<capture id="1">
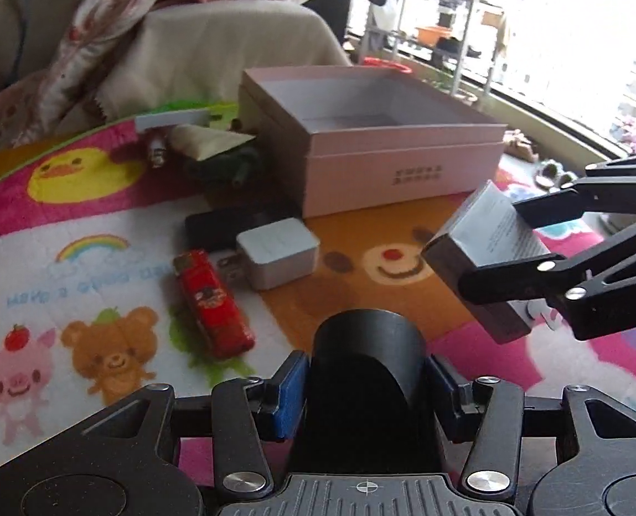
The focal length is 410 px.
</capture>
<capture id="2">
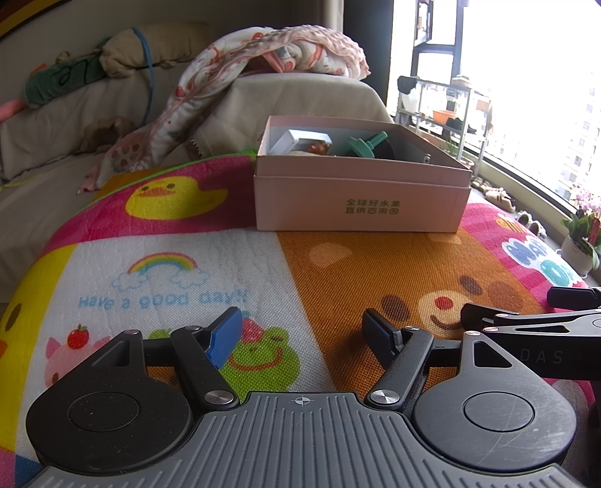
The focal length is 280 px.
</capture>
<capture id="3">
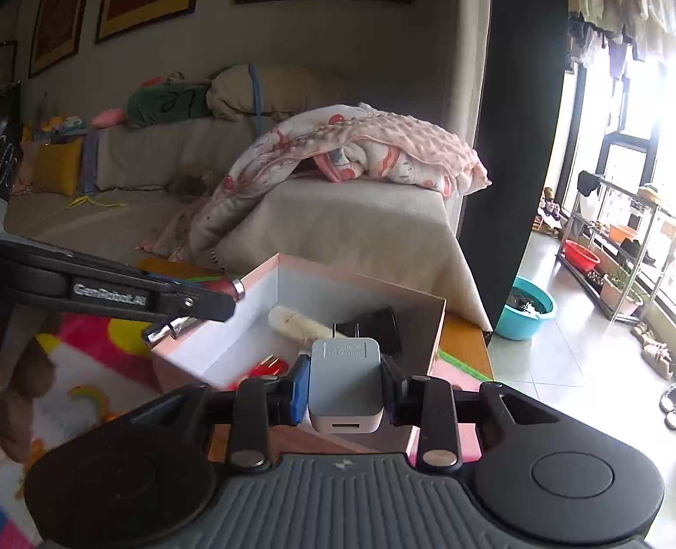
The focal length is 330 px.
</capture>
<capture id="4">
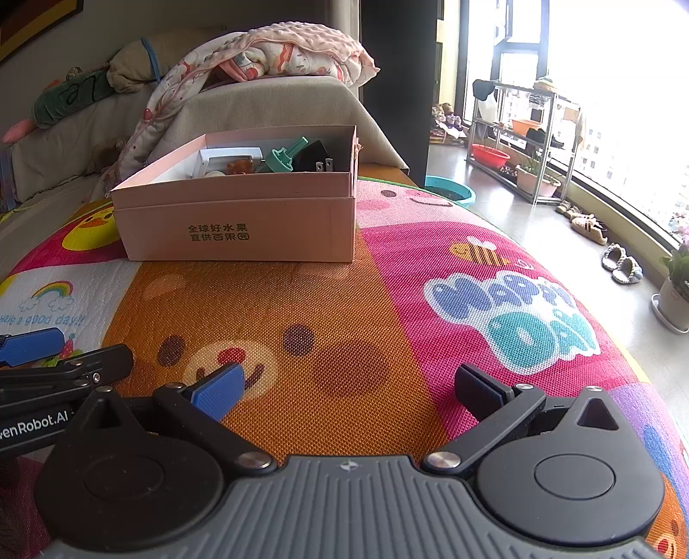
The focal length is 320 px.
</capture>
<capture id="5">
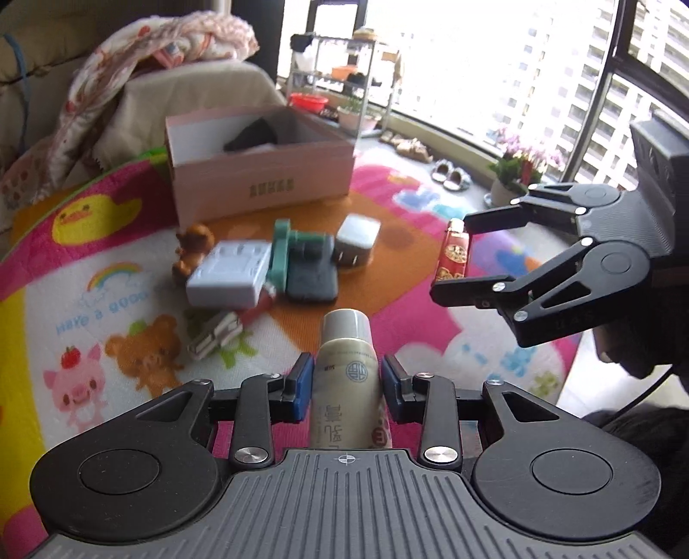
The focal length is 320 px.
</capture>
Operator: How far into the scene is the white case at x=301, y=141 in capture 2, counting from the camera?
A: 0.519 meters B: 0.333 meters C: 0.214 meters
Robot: B
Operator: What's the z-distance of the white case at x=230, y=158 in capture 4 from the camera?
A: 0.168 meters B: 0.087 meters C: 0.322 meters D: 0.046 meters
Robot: C
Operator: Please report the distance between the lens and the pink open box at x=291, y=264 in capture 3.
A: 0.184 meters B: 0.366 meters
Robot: B
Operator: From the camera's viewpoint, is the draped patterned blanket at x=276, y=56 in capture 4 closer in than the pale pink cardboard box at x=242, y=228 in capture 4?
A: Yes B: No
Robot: B
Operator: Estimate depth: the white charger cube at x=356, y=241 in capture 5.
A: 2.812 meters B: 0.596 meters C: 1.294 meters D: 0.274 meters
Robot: D
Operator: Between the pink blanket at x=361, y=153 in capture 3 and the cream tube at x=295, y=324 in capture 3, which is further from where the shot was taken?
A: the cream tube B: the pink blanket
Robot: B
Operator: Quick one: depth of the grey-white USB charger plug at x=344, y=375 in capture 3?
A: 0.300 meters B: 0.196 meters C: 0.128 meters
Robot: C
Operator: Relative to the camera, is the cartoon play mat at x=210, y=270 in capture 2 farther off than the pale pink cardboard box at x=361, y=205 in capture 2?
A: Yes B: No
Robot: B
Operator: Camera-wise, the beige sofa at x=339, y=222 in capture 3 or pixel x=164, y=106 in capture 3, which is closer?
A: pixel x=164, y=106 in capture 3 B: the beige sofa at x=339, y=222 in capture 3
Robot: B
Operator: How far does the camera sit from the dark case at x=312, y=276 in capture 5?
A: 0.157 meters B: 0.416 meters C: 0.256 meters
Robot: C
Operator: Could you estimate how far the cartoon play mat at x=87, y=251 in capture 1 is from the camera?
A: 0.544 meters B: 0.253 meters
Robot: B
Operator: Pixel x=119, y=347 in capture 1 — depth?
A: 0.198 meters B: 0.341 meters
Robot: A
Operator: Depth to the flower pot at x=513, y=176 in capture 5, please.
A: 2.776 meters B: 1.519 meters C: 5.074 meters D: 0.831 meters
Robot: B
